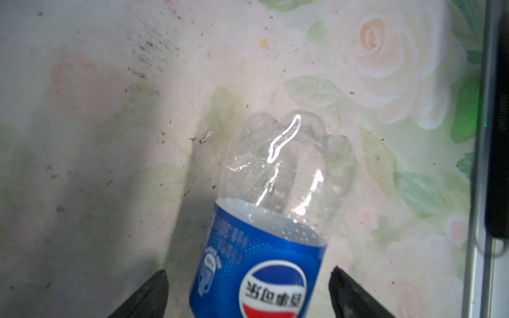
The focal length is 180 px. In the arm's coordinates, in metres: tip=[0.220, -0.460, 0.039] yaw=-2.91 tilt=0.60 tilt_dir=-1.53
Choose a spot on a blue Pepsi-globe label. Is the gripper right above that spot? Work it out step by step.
Blue Pepsi-globe label: at (257, 273)
Where the gripper would land: (248, 271)
Offset right in the picture ≈ -0.001 m
Offset up in the picture ≈ 0.013 m
Picture right, in the arm's axes = (cos(yaw), sin(yaw)) = (cos(-2.91), sin(-2.91)) = (-0.973, -0.230)
Picture up, in the arm's axes = (-sin(yaw), cos(yaw)) = (0.230, -0.973)
Move = offset right × picture right + offset up × picture up = -0.001 × (-0.973, -0.230) + 0.013 × (0.230, -0.973) = (0.004, -0.012) m
New position = tip + move = (0.220, -0.460) + (0.004, -0.012) = (0.224, -0.472) m
Length of the move = √(0.004² + (-0.012)²) = 0.013 m
Lined up (within 0.02 m)? 0.013 < 0.02, so yes
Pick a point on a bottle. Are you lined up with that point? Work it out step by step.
Bottle: at (287, 173)
Where the gripper would land: (248, 271)
Offset right in the picture ≈ 0.032 m
Offset up in the picture ≈ 0.051 m
Picture right, in the arm's axes = (cos(yaw), sin(yaw)) = (cos(-2.91), sin(-2.91)) = (-0.973, -0.230)
Picture up, in the arm's axes = (-sin(yaw), cos(yaw)) = (0.230, -0.973)
Move = offset right × picture right + offset up × picture up = 0.032 × (-0.973, -0.230) + 0.051 × (0.230, -0.973) = (-0.019, -0.057) m
New position = tip + move = (0.220, -0.460) + (-0.019, -0.057) = (0.201, -0.517) m
Length of the move = √((-0.019)² + (-0.057)²) = 0.060 m
Lined up (within 0.02 m)? 0.060 ≥ 0.02, so no
